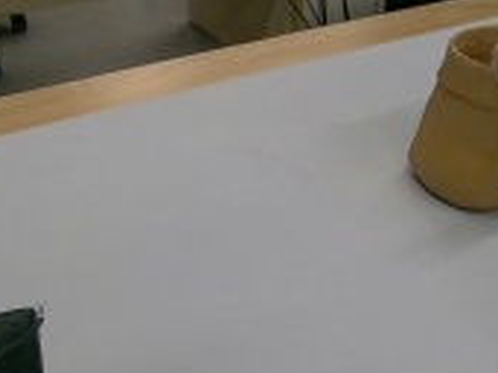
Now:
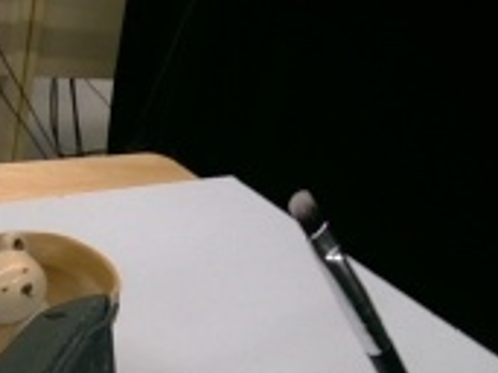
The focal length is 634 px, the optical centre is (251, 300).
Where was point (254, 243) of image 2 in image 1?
out of view
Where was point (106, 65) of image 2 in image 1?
out of view
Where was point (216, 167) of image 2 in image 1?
out of view
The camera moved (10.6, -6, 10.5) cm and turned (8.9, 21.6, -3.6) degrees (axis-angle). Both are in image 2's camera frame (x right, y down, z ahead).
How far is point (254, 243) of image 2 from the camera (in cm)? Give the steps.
Match in image 1: out of view, so can't triangulate
Depth: about 53.8 cm
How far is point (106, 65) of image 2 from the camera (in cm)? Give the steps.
Match in image 1: out of view, so can't triangulate
Depth: about 168.7 cm
